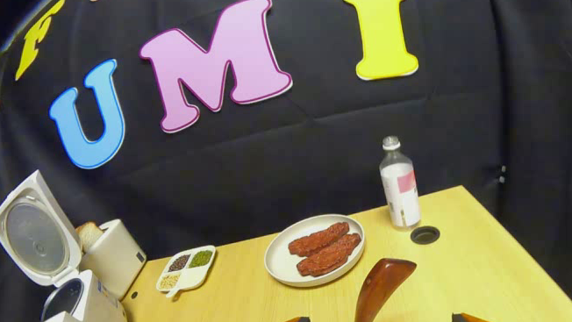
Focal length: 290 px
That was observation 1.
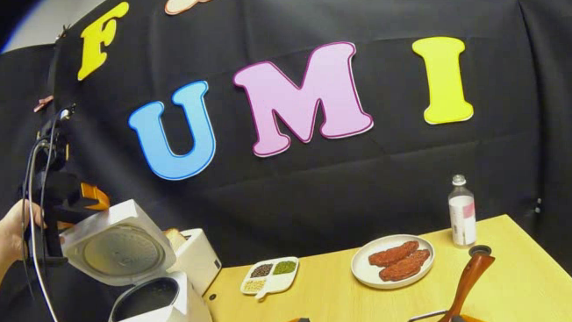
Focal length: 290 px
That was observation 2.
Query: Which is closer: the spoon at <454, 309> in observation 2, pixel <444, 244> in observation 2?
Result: the spoon at <454, 309> in observation 2
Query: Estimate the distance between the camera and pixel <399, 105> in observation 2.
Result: 72.9 cm
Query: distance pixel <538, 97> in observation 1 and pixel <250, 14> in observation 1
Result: 76.2 cm
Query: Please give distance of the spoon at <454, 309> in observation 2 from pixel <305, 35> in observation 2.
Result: 80.9 cm
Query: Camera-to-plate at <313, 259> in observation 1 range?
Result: 46.3 cm
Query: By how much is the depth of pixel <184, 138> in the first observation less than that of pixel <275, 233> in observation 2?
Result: 16.9 cm
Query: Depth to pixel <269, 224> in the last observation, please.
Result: 85.8 cm
